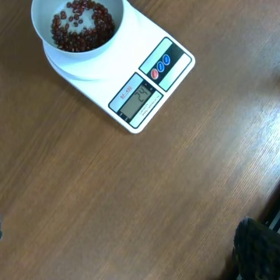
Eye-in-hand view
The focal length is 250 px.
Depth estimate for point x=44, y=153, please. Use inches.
Roughly 14.8in from the viewpoint.
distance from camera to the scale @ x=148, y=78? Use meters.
I'd estimate 0.383m.
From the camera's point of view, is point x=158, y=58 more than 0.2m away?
Yes
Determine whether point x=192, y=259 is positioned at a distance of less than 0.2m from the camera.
No
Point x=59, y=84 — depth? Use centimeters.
Estimated at 39.1cm.
